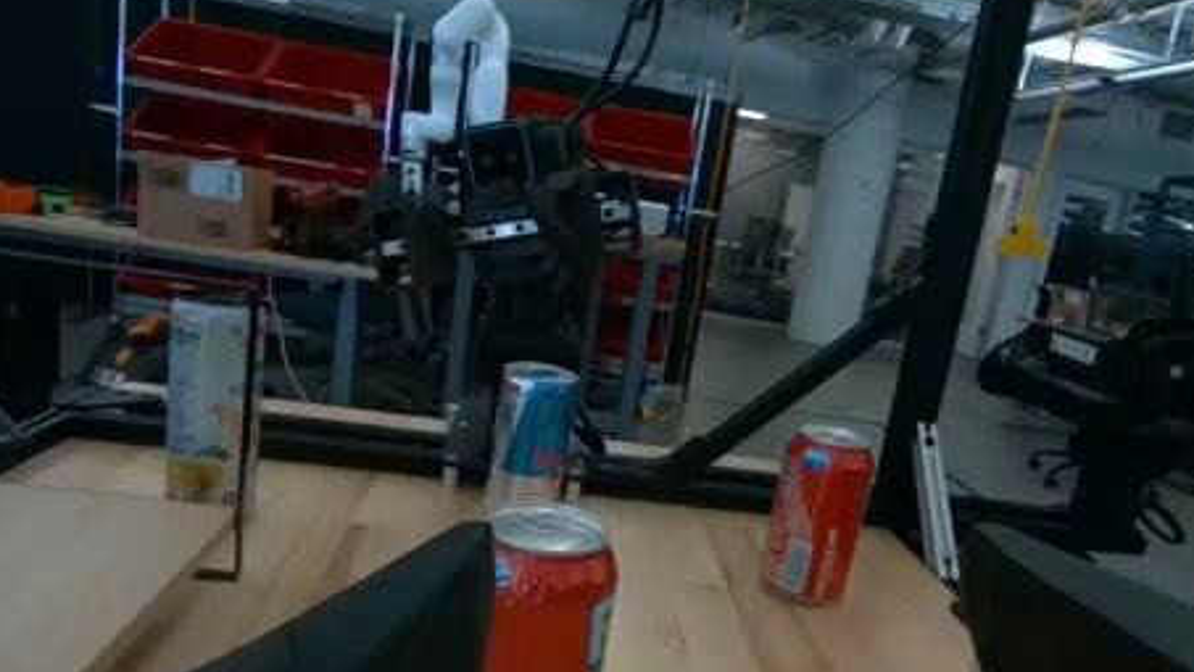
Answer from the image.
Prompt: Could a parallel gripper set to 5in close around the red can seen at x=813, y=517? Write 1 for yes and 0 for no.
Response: 1

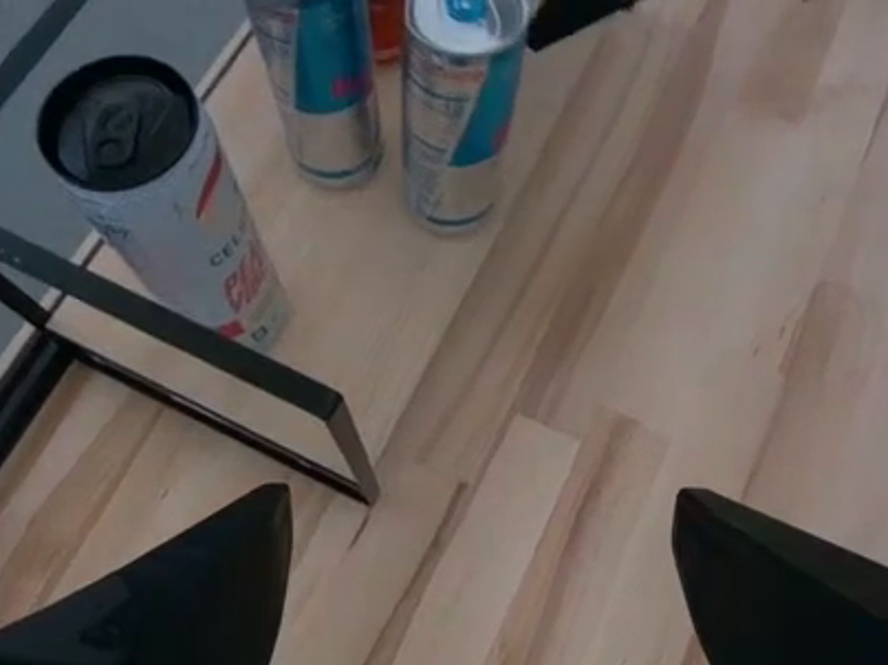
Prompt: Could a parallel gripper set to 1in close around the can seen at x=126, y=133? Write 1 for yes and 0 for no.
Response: 0

